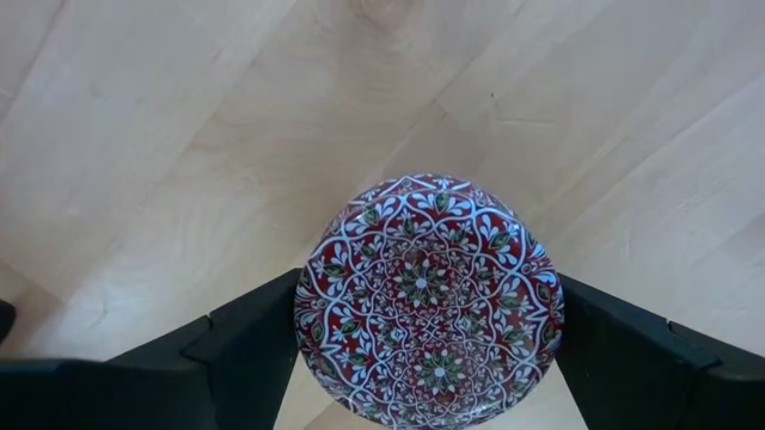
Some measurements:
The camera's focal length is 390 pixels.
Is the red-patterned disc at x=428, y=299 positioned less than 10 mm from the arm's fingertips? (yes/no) no
